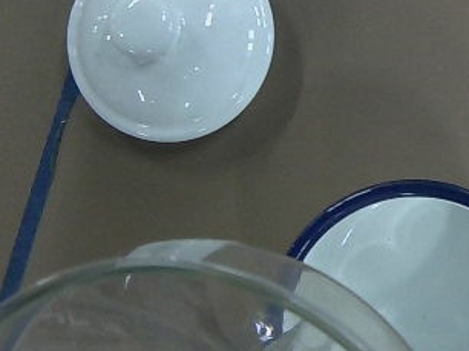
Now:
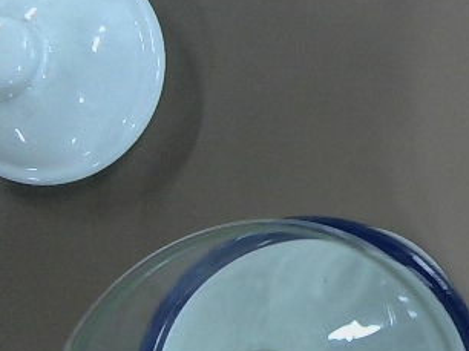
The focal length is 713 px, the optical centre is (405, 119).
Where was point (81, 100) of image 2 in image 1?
[203, 68]
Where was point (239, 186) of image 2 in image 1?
[336, 146]
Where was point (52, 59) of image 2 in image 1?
[178, 31]
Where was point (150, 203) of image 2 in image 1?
[257, 159]
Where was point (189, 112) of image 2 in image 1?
[292, 81]
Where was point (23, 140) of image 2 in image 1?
[144, 100]
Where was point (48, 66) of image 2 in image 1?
[174, 38]
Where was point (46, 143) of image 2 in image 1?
[171, 105]
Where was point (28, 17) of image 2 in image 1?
out of view
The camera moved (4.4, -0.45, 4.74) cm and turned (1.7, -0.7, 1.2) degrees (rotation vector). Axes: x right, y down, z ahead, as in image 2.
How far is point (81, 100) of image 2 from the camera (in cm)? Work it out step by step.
Same point in image 1: (203, 68)
Lens distortion: small
With the camera's turn undone = (203, 68) rotated by (-1.7, 0.7, -1.2) degrees = (212, 93)
Shift in x = 212 - 81 = 131 px
Pixels from centre = 212 - 405 = -193 px
Depth = (focal length · move right - pixels from centre · move ahead) / shift = (713 · 4.4 - (-193) · 4.74) / 131 = (3137.2 - (-914.82)) / 131 = 4052.02 / 131 = 30.9 cm
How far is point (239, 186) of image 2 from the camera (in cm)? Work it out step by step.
Same point in image 1: (336, 146)
Lens distortion: small
With the camera's turn undone = (336, 146) rotated by (-1.7, 0.7, -1.2) degrees = (345, 169)
Shift in x = 345 - 239 = 106 px
Pixels from centre = 345 - 405 = -60 px
Depth = (focal length · move right - pixels from centre · move ahead) / shift = (713 · 4.4 - (-60) · 4.74) / 106 = (3137.2 - (-284.4)) / 106 = 3421.6 / 106 = 32.3 cm
